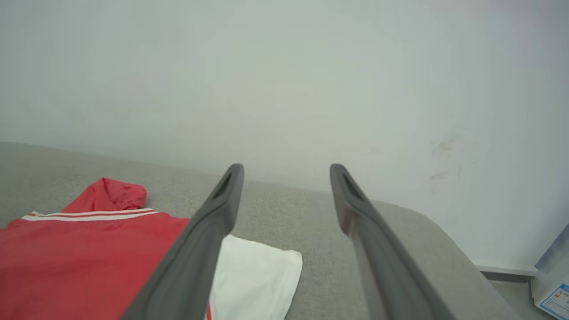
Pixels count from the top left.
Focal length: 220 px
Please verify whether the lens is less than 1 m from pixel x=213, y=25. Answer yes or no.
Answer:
yes
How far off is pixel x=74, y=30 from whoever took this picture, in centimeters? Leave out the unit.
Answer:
52.1
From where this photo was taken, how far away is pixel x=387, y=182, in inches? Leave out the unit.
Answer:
24.2
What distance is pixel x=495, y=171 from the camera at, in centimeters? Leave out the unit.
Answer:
58.5
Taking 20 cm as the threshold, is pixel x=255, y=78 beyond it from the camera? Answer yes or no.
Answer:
yes
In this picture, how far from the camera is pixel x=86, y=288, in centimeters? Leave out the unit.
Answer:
17.2
